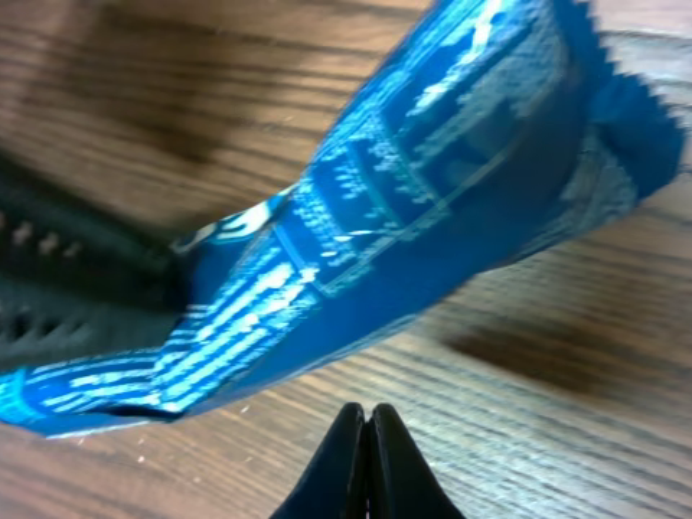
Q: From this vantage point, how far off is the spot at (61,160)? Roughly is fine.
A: 7 inches
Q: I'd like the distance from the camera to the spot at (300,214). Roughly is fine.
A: 3 inches
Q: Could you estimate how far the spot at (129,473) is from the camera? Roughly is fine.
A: 7 inches
